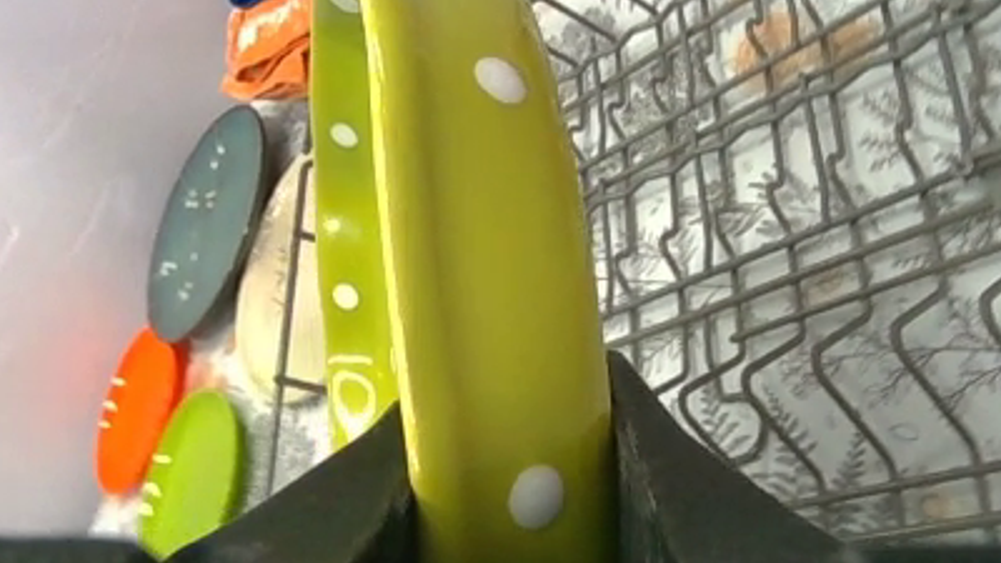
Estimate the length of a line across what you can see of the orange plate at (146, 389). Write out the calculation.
Real span ~ 14.2 cm
Edges: (101, 487), (166, 343)
Span in the image = sqrt((166 - 101)**2 + (487 - 343)**2) = 158 px
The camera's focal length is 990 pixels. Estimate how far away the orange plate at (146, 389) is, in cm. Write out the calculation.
Distance = focal length * real span / span in the image = 990 * 14.2 / 158 = 89.0 cm
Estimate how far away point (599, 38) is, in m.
0.533
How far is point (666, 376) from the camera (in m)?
0.424
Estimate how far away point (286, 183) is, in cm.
76.9
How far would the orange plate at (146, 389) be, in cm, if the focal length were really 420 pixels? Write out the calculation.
Distance = focal length * real span / span in the image = 420 * 14.2 / 158 = 37.7 cm
